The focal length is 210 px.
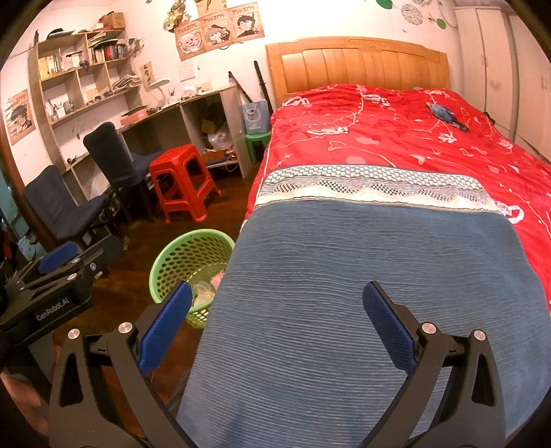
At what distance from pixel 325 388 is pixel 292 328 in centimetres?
8.9

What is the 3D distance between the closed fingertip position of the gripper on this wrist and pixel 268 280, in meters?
0.194

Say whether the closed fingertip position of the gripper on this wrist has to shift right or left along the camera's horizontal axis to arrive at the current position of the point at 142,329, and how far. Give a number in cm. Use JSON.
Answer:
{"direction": "left", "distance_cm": 5.5}

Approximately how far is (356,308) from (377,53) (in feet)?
6.642

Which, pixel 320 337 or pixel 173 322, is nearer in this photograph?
pixel 173 322

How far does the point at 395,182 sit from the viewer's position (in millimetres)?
464

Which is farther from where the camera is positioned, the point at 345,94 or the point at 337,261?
the point at 345,94

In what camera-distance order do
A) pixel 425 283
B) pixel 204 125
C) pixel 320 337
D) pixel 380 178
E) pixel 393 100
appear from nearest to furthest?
1. pixel 320 337
2. pixel 425 283
3. pixel 380 178
4. pixel 393 100
5. pixel 204 125

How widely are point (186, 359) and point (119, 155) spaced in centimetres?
133.8

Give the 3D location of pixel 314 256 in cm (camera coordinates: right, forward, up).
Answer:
(6.0, 33.1, -5.3)

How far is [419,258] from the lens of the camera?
0.286m

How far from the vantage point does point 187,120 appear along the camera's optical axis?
144.4 centimetres

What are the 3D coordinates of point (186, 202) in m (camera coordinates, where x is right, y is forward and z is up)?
(-0.596, 1.304, 0.135)

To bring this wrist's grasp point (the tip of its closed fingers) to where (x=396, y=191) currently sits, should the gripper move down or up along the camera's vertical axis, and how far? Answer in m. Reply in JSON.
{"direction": "up", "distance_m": 0.109}

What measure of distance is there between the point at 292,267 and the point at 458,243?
31.4 centimetres

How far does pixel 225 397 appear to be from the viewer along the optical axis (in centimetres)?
17.5

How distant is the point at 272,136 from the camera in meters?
0.943

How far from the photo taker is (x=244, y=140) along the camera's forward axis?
1756 millimetres

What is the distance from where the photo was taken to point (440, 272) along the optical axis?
0.254m

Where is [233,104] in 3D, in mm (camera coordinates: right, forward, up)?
(-361, 1537, 977)

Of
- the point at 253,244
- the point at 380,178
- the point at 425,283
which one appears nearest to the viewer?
the point at 425,283

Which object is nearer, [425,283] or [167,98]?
[425,283]

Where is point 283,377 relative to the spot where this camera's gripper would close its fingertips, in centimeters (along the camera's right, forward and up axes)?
(0.6, 6.3, -13.7)

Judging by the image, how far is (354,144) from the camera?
2.184 feet

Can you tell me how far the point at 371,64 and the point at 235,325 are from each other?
79.83 inches

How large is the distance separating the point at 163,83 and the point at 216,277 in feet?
6.280

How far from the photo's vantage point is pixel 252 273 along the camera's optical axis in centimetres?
33.5
